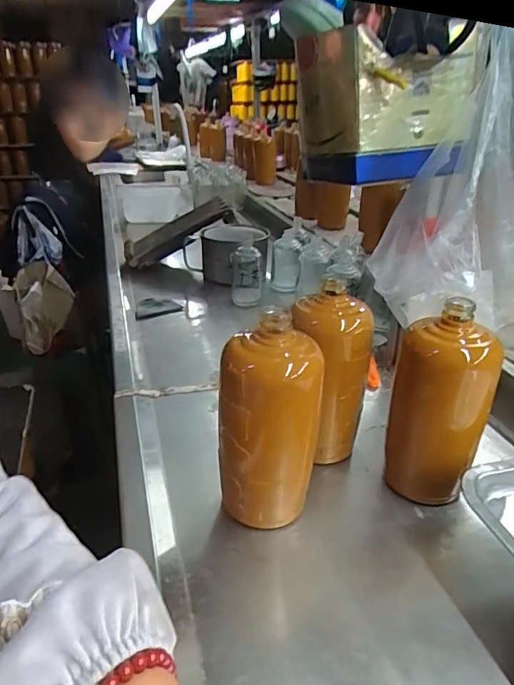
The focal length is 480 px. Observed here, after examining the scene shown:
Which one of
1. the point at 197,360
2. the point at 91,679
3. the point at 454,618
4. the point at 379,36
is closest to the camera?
the point at 91,679

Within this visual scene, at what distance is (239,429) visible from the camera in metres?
0.373

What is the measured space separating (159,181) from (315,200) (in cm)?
123.9

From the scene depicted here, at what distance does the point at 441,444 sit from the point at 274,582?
0.626ft

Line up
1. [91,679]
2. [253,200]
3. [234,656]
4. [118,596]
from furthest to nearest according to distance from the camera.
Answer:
[253,200]
[234,656]
[118,596]
[91,679]

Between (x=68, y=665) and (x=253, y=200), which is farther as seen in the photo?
(x=253, y=200)

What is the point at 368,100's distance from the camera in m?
0.451

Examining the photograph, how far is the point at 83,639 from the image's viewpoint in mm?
219

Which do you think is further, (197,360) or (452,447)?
(197,360)

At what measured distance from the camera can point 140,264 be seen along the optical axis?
3.348 ft

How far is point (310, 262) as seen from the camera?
2.801ft

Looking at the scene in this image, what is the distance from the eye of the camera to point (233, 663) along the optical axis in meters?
0.321

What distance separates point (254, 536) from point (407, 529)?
14.0 cm

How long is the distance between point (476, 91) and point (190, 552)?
1.758 feet

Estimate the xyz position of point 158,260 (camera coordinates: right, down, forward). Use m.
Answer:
(-0.213, -0.178, 1.040)

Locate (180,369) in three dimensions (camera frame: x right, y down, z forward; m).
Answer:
(-0.114, 0.040, 0.721)

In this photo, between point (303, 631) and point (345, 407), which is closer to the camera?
point (303, 631)

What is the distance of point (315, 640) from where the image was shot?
0.335 metres

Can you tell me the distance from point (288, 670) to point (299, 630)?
28 millimetres

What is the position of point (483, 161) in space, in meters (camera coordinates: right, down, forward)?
(0.215, -0.172, 0.458)

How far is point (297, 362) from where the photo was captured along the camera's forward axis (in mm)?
365

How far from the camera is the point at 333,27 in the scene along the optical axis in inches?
18.21

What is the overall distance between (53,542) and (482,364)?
0.342 metres
